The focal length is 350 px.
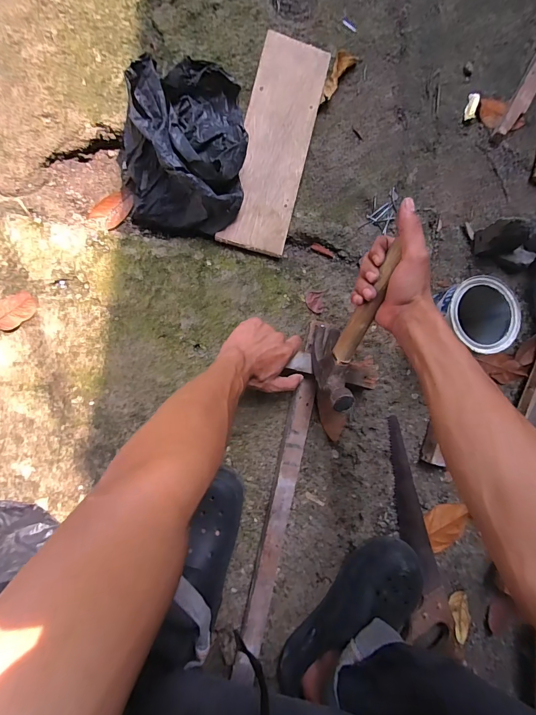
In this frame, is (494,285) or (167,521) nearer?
(167,521)

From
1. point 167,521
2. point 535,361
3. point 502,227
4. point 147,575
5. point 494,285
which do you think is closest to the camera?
point 147,575

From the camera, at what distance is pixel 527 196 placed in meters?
0.65

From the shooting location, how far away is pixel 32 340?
20.16 inches

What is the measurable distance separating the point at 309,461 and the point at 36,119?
680 millimetres

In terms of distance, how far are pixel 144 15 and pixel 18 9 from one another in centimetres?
18.1

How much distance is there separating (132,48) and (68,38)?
9.3cm

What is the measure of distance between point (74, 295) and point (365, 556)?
0.60m

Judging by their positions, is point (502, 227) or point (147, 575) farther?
point (502, 227)

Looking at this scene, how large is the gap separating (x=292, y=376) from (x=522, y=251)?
483 mm

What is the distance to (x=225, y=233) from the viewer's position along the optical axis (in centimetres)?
55.2

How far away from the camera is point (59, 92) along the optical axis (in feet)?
1.75

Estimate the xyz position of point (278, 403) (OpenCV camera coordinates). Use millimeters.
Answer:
(17, 75, 575)

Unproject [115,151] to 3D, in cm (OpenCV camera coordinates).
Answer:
(-25.3, -34.1, 57.9)

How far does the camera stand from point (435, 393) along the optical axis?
343mm

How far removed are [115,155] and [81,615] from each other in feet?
2.11

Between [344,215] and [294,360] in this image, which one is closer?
[294,360]

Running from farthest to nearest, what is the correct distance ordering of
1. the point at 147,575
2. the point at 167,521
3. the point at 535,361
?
1. the point at 535,361
2. the point at 167,521
3. the point at 147,575

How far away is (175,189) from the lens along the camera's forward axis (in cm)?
52.9

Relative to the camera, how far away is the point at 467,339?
1.602 feet

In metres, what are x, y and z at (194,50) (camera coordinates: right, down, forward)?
(-0.119, -0.499, 0.568)

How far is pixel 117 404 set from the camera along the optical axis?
1.735 ft

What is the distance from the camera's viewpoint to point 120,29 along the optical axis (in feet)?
1.80
